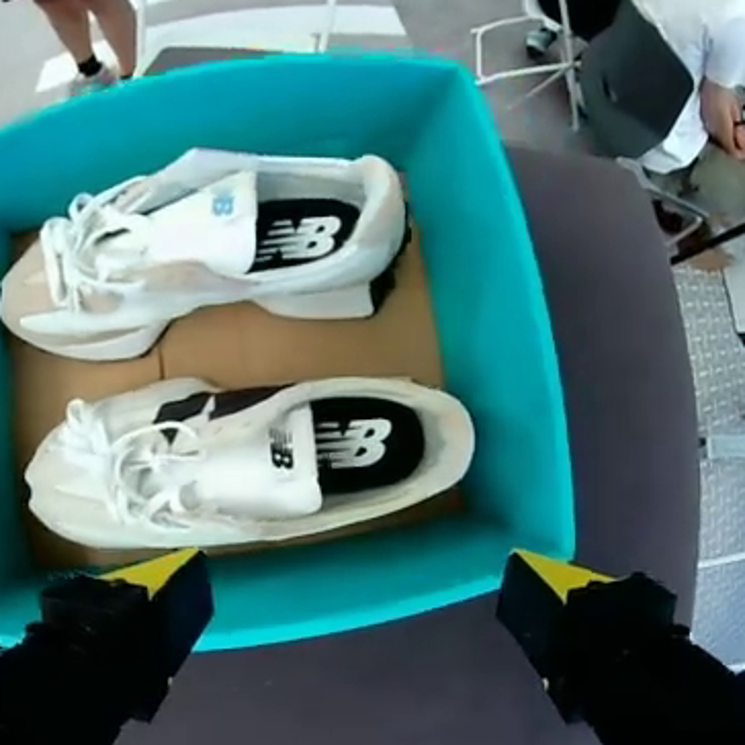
Prompt: Excluding the object nearer the right edge of the view, which one remains, the shoe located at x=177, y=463 or the dark insole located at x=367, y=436?
Response: the shoe

Prompt: With x growing to the right, is centre_x minus the shoe's x less than zero?
Response: no

